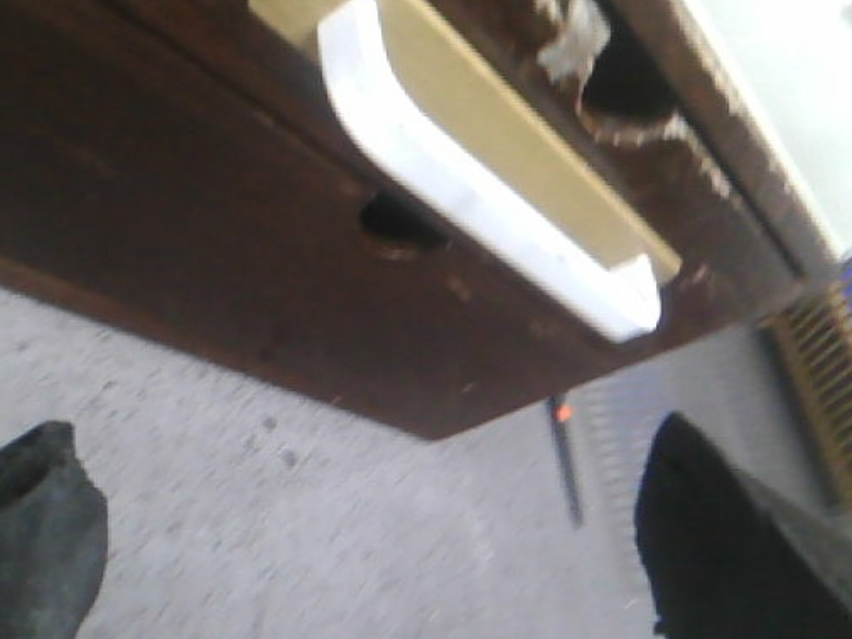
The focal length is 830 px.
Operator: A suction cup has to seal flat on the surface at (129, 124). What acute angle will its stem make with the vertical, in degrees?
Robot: 90°
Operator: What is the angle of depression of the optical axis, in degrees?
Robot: 27°
